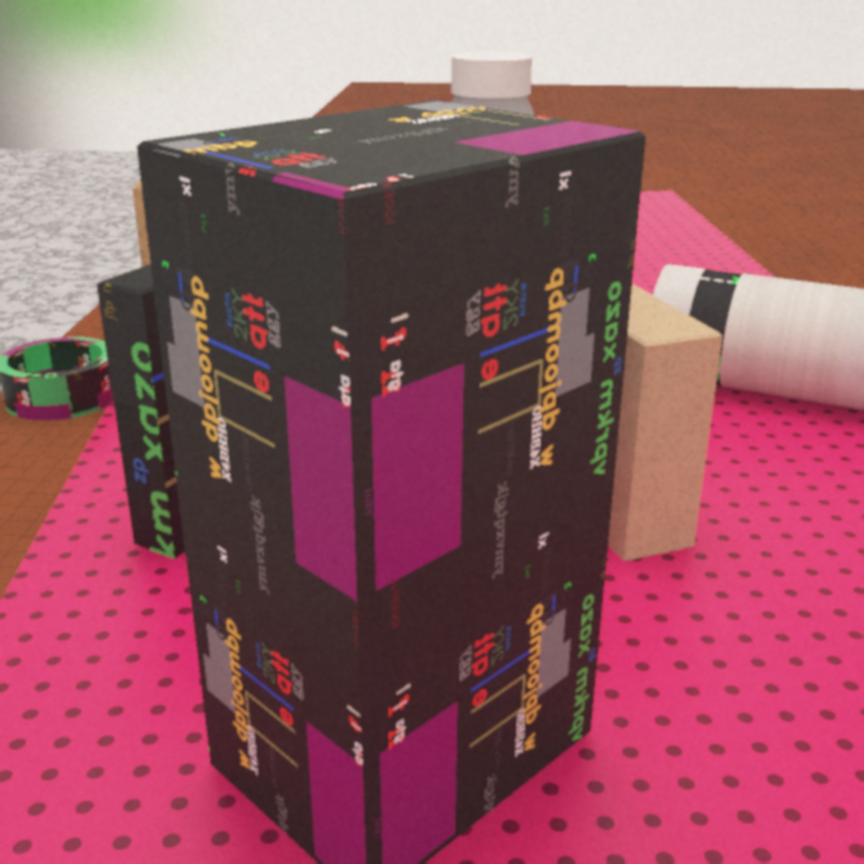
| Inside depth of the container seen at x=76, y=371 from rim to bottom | 1.3 cm |
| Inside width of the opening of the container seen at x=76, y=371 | 3.5 cm |
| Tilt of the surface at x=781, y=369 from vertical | 12 degrees |
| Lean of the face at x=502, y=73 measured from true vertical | 0 degrees |
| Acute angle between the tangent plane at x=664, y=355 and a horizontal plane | 90 degrees |
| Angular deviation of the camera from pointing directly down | 64 degrees |
